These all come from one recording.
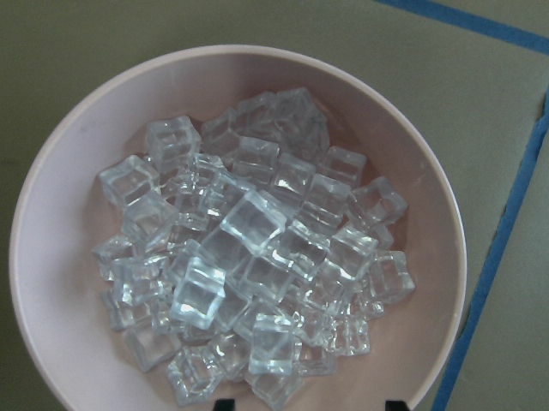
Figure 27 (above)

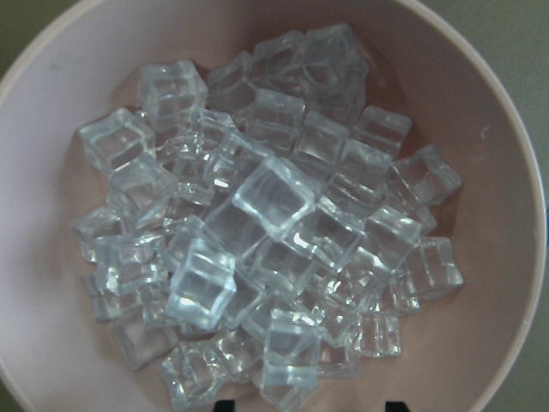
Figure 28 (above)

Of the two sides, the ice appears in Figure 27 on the left.
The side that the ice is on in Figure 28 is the left.
